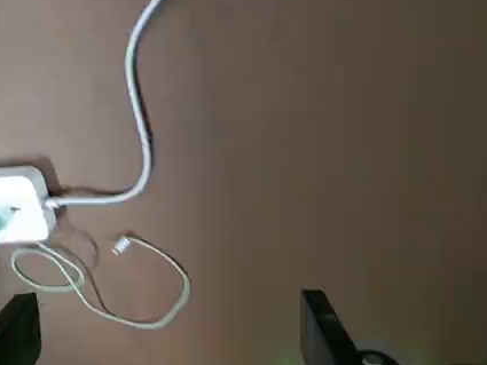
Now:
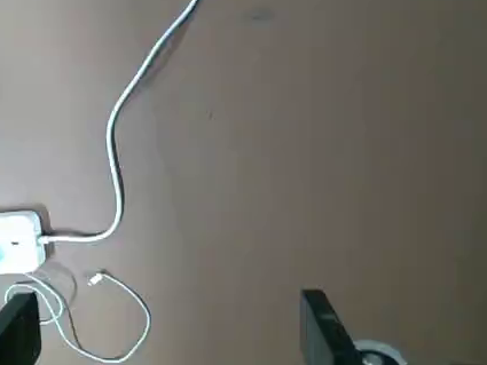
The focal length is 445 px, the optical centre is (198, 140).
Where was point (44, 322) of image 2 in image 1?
[61, 287]
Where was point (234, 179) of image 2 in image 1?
[302, 122]
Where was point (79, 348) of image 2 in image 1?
[106, 313]
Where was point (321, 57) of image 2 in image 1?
out of view
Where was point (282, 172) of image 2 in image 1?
[368, 113]
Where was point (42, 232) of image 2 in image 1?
[50, 193]
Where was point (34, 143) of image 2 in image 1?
[26, 78]
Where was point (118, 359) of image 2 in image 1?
[152, 323]
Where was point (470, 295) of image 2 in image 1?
out of view
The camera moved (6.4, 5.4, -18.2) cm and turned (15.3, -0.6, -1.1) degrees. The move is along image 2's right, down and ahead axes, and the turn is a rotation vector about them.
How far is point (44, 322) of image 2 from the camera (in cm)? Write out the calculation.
In image 1: (61, 287)
Lens distortion: small
With the camera's turn undone = (61, 287) rotated by (-15.3, 0.6, 1.1) degrees = (43, 431)
Parallax in y = 431 - 322 = 109 px
Pixels from centre = 431 - 140 = 291 px
Depth = (focal length * move down - pixels from centre * move ahead) / parallax = (445 * 5.4 - 291 * (-18.2)) / 109 = (2403 - (-5296.2)) / 109 = 7699.2 / 109 = 70.6 cm
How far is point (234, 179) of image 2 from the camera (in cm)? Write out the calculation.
In image 1: (302, 122)
Lens distortion: small
With the camera's turn undone = (302, 122) rotated by (-15.3, 0.6, 1.1) degrees = (309, 245)
Parallax in x = 309 - 234 = 75 px
Pixels from centre = 309 - 198 = 111 px
Depth = (focal length * move right - pixels from centre * move ahead) / parallax = (445 * 6.4 - 111 * (-18.2)) / 75 = (2848 - (-2020.2)) / 75 = 4868.2 / 75 = 64.9 cm
